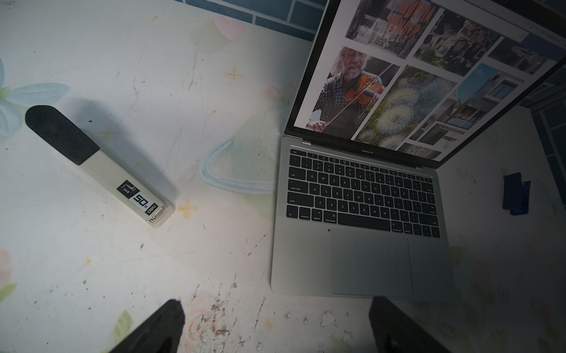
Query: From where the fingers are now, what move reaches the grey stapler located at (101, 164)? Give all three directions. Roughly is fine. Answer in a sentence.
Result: Along the gripper's own axes, the grey stapler located at (101, 164) is offset from the fingertips by 18 cm to the left, 2 cm up and 13 cm forward.
